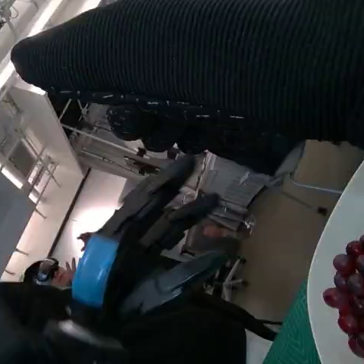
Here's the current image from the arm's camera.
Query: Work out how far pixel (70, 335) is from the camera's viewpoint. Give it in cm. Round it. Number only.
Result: 15
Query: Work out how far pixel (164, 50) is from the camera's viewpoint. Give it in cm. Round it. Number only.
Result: 8
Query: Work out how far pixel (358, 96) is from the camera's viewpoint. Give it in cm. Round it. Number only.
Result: 7
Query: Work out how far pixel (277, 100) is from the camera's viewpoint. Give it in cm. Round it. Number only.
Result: 7
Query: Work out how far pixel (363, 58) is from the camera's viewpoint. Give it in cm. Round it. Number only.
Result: 6
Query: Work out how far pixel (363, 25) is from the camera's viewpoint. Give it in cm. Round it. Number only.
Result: 6
